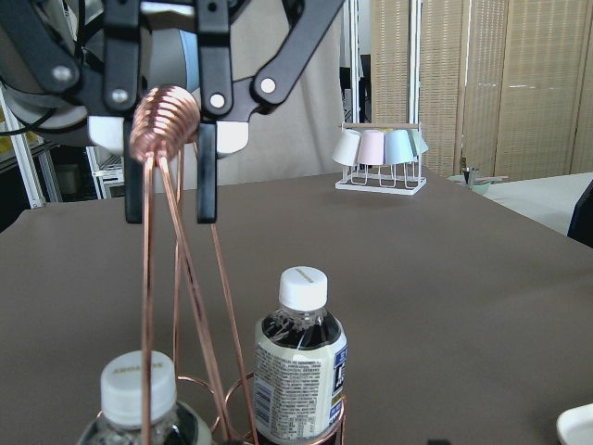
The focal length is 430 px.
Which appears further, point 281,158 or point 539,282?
point 281,158

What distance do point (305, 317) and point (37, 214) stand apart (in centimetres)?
119.1

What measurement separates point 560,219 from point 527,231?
39.6cm

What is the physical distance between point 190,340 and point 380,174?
81.0 centimetres

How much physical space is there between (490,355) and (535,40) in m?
1.971

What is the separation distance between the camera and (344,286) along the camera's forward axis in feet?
2.279

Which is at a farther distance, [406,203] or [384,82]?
[384,82]

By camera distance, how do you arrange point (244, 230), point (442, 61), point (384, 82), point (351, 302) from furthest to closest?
1. point (384, 82)
2. point (442, 61)
3. point (244, 230)
4. point (351, 302)

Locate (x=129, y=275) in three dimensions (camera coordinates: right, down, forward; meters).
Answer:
(-0.309, 0.100, 0.786)

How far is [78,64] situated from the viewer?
0.149 m

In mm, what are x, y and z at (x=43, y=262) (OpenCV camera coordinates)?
(-518, 85, 871)

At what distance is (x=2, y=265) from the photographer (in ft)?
2.877

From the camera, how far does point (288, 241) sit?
883 millimetres

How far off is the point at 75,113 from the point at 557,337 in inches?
23.84

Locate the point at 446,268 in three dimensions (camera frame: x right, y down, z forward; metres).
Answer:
(0.251, 0.080, 0.723)

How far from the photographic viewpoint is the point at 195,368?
0.527 m

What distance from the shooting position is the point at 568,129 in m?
2.115

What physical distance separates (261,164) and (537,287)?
1.460 m

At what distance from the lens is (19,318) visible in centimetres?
67.1

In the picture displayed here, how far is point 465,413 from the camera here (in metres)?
0.430

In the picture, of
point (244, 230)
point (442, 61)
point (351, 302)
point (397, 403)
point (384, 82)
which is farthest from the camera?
point (384, 82)

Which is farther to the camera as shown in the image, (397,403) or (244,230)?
(244,230)

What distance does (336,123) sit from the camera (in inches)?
75.88
